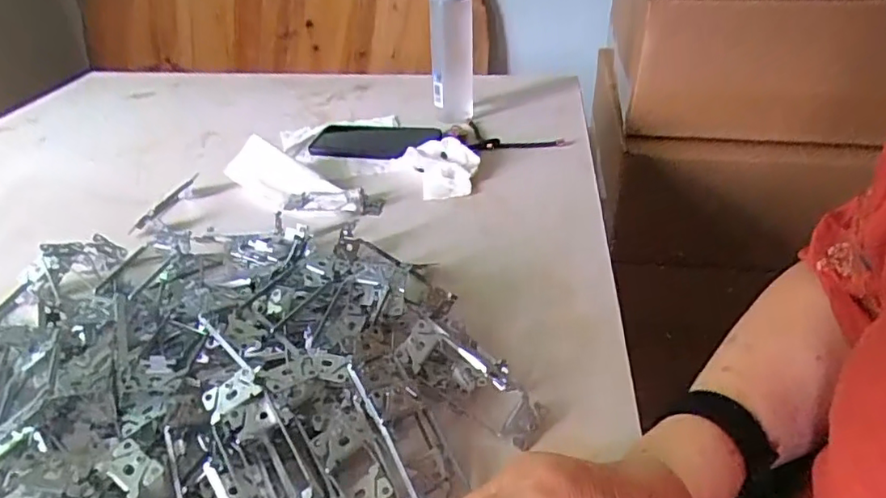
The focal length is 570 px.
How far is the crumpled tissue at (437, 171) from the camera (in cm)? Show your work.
Edges: (401, 158), (480, 158)
Actual span ~ 9.4 cm
Span in the image = 480 - 401 = 79 px
Distance = focal length * actual span / span in the image = 570 * 9.4 / 79 = 67.8 cm
